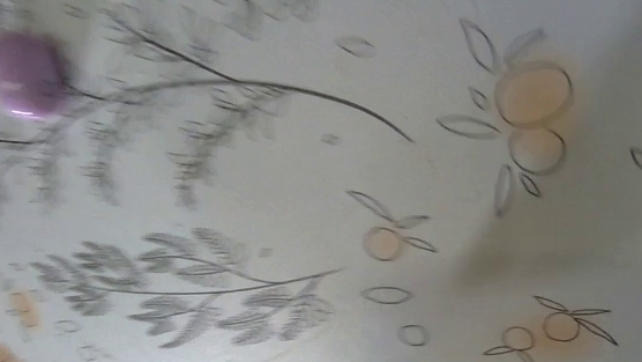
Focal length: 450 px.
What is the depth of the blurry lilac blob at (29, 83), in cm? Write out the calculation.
Physical size ≈ 2.1 cm
Edges: (29, 32), (29, 116)
Size in pixels = 116 − 32 = 84 px
Distance = focal length × physical size / size in pixels = 450 × 2.1 / 84 = 11.2 cm
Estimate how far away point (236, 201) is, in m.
0.112
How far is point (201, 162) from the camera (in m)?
0.112
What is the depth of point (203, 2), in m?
0.100
